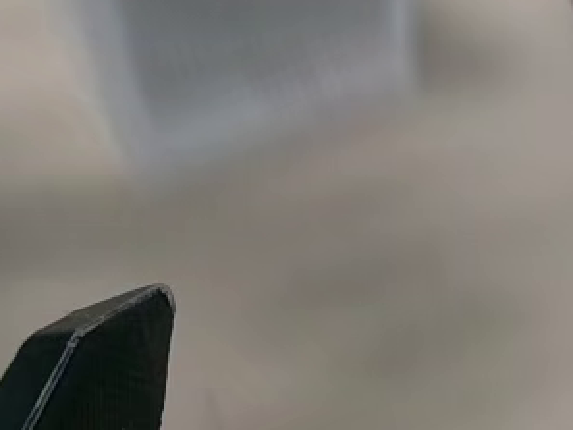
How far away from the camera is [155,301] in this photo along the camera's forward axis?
0.330 feet

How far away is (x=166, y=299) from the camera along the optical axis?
0.107 metres

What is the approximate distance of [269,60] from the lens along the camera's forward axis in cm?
36.9

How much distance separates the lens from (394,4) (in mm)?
379

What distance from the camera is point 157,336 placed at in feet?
0.323

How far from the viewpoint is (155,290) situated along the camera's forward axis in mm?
104

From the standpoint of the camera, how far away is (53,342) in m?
0.077

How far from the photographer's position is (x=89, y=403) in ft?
0.251
